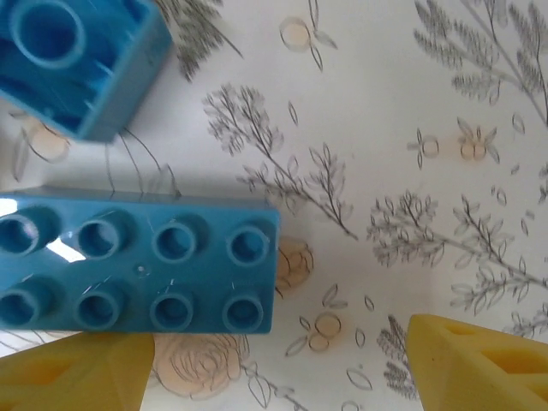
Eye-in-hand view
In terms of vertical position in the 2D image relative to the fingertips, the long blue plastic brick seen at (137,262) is further up.
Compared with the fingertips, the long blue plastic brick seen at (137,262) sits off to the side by 3.3 cm left.
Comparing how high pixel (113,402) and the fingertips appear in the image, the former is lower.
